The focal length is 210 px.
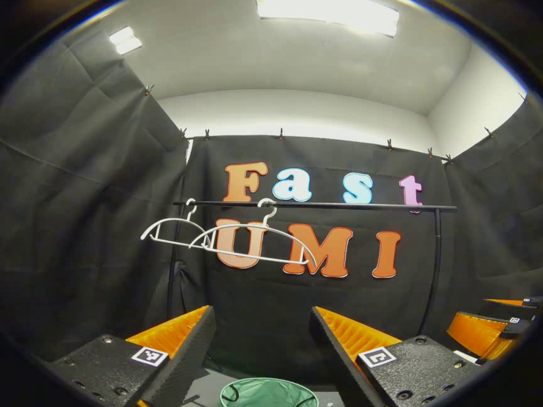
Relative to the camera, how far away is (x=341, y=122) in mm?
1992

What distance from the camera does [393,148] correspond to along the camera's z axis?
1089 millimetres

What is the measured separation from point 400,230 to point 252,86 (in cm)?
255.2

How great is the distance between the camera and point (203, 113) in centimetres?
233.8

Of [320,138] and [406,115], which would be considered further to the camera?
[406,115]

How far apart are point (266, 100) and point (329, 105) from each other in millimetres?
788

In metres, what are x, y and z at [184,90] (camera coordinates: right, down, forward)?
(-1.248, -1.906, 2.311)

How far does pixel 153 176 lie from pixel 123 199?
0.291m

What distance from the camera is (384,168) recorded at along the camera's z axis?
1080 millimetres

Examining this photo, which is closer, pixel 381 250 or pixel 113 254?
pixel 113 254

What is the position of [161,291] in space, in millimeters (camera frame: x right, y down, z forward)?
(-621, 558, 910)

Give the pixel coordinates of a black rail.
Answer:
(317, 206)

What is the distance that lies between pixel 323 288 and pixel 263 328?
0.422m

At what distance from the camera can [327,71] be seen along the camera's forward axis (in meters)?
1.787

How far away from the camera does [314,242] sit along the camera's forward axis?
100.6 centimetres

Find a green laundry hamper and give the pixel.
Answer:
(268, 406)

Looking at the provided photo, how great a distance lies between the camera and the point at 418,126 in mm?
1815

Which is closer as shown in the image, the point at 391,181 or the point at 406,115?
the point at 391,181

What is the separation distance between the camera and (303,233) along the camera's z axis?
1.033 metres
